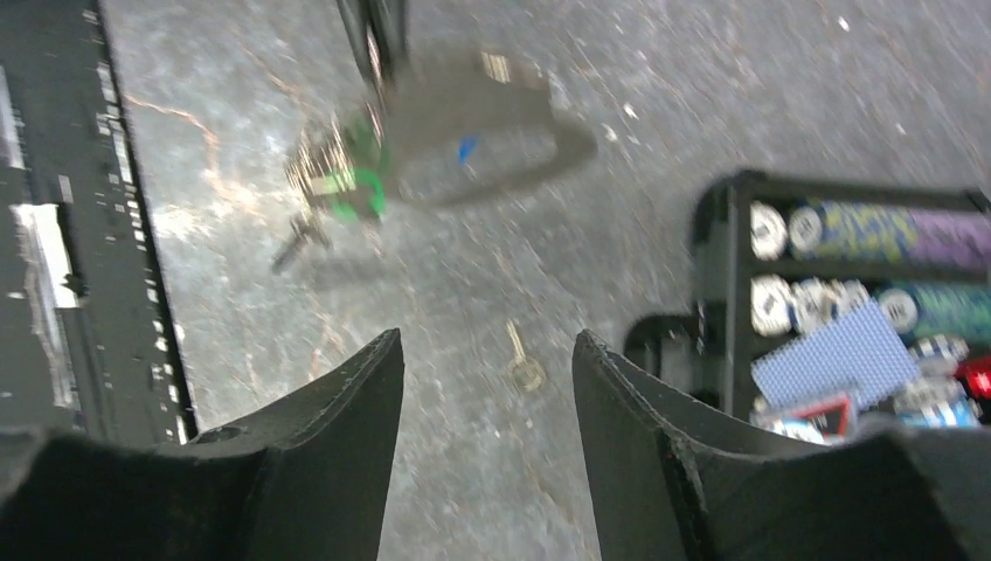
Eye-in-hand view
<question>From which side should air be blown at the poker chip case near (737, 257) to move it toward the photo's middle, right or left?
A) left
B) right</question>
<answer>B) right</answer>
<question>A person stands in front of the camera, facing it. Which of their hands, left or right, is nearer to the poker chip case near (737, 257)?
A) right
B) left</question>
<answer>B) left</answer>
